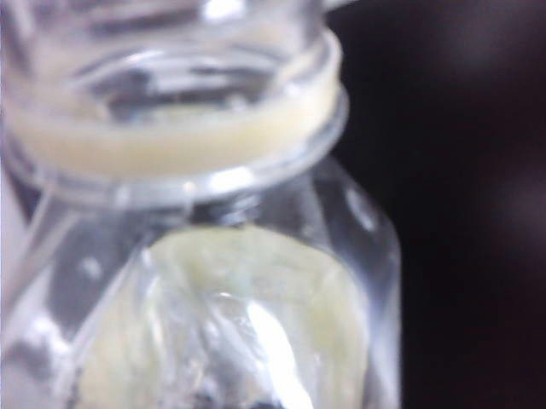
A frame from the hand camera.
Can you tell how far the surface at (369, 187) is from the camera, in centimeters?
The surface at (369, 187) lies at roughly 19 centimeters from the camera.
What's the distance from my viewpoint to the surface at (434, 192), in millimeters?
From the viewpoint of this photo, the surface at (434, 192) is 182 millimeters away.
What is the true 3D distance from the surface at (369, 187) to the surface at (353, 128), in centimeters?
The segment joining the surface at (369, 187) and the surface at (353, 128) has a length of 3 centimeters.
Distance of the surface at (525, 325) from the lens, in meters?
In this image, the depth of the surface at (525, 325) is roughly 0.17 meters.
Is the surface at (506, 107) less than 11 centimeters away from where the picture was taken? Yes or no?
No
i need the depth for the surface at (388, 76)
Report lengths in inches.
The surface at (388, 76) has a depth from the camera of 7 inches.
